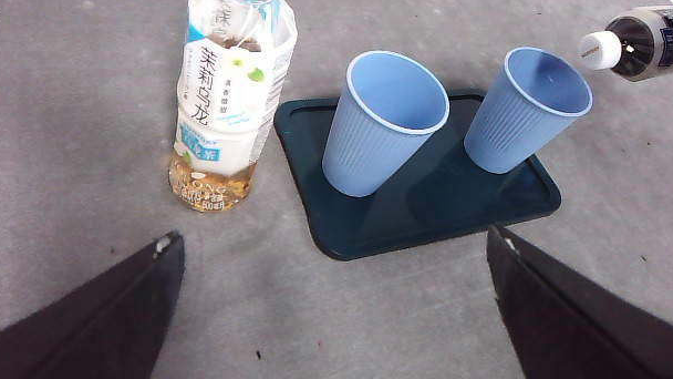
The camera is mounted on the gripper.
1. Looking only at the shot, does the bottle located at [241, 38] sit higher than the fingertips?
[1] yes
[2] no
1
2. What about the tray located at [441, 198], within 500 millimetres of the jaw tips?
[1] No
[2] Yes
2
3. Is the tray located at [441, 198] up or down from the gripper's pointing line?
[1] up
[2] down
2
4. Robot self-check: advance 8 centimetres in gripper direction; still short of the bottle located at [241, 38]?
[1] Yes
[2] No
1
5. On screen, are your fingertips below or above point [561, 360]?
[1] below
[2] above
2
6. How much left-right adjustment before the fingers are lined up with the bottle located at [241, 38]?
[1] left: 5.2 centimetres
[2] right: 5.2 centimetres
1
